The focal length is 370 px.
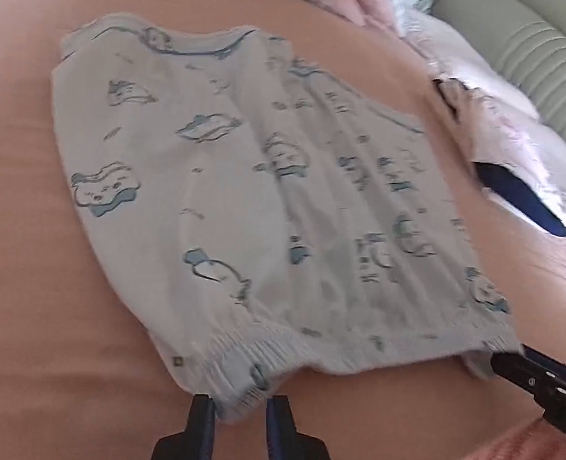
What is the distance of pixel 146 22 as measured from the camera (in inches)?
11.80

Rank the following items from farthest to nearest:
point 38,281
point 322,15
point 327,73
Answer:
point 322,15 > point 327,73 > point 38,281

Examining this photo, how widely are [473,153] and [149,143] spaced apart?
0.405 m

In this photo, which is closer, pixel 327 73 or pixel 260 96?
pixel 260 96

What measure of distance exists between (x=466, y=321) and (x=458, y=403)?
5.7cm

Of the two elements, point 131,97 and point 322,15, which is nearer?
point 131,97

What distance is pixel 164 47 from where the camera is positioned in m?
0.315

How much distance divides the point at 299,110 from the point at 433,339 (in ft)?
0.729

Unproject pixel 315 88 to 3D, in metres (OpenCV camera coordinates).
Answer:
(0.037, -0.150, 0.374)

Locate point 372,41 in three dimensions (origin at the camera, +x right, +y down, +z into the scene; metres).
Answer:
(0.195, -0.405, 0.700)

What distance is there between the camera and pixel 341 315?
200 millimetres

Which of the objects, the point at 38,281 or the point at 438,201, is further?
the point at 438,201

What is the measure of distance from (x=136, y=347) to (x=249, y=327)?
5.3cm

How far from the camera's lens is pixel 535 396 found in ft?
0.583

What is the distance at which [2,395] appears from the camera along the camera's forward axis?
4.31 inches

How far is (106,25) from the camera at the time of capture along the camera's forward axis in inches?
10.32

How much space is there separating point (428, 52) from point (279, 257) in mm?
945

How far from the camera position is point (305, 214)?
0.756ft

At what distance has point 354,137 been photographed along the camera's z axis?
1.121ft

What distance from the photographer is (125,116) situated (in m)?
0.234

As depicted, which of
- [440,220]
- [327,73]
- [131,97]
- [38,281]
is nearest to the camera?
[38,281]

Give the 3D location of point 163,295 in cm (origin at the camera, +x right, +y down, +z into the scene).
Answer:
(-5.2, 2.8, 15.6)

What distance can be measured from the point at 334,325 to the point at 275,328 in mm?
48
